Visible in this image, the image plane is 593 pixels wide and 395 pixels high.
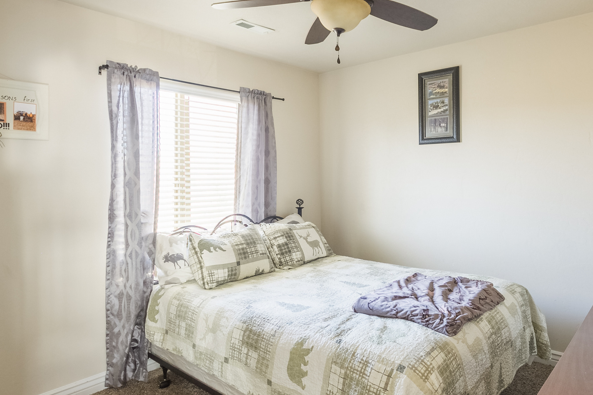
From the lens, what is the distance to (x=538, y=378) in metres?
2.79

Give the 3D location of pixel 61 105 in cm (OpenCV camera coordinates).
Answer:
(-155, -61, 276)

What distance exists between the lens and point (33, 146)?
2672mm

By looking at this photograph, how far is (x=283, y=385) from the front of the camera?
2006 mm

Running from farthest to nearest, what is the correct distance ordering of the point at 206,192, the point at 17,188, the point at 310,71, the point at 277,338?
the point at 310,71, the point at 206,192, the point at 17,188, the point at 277,338

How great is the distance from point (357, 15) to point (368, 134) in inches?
88.5

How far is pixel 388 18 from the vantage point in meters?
2.21

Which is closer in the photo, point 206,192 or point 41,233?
point 41,233

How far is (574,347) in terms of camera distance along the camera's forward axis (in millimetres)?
1597

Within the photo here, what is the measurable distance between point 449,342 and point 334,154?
2.86m

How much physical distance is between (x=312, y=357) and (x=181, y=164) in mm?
2093

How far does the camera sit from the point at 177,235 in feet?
10.5

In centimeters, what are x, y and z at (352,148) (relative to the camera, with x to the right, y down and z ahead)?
(61, -53, 427)

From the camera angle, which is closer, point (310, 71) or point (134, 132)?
point (134, 132)

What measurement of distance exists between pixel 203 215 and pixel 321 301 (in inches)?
60.3

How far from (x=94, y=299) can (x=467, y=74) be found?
3.42 m

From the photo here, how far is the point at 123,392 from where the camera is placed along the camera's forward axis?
9.60ft

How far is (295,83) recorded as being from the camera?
4.29 metres

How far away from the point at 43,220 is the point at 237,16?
1885 millimetres

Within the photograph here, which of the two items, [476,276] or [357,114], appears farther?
[357,114]

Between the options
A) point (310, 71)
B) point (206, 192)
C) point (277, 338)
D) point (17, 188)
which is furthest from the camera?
point (310, 71)

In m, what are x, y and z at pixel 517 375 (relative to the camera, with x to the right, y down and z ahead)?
(1.61, 1.28, 2.85)

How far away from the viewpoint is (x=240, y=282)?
9.67 ft
